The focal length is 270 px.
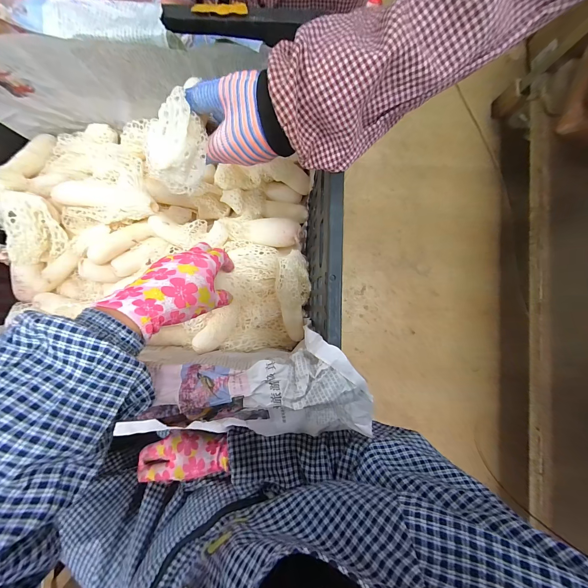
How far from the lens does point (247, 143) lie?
24.2 cm

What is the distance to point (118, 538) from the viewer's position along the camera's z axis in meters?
0.43

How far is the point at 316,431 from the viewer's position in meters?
0.36

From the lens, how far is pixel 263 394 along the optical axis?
0.25m

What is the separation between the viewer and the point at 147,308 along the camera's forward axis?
23.6 centimetres

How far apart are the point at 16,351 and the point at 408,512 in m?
0.31

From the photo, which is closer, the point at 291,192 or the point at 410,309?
the point at 291,192

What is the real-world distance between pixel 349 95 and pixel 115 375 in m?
0.27

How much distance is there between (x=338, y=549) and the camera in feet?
0.69

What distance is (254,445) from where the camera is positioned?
15.05 inches

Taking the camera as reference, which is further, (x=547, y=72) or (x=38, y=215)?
(x=547, y=72)

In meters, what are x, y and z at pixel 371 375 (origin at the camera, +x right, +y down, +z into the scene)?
(0.263, 0.277, 0.918)

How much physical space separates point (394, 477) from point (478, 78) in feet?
5.00

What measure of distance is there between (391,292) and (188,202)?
0.75 meters

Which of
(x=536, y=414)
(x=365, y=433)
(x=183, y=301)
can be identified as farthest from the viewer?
(x=536, y=414)

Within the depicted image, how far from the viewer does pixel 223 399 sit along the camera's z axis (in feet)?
0.80

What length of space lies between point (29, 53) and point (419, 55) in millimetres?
414

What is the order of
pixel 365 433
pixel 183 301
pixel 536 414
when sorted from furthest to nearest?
pixel 536 414, pixel 365 433, pixel 183 301

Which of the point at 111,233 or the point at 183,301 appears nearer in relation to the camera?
the point at 183,301

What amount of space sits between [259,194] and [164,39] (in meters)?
0.22

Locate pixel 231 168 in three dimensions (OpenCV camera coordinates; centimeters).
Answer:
(-9.7, -19.4, 42.1)

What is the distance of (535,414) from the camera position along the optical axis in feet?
2.30

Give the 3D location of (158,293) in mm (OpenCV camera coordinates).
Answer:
(-125, 0, 249)
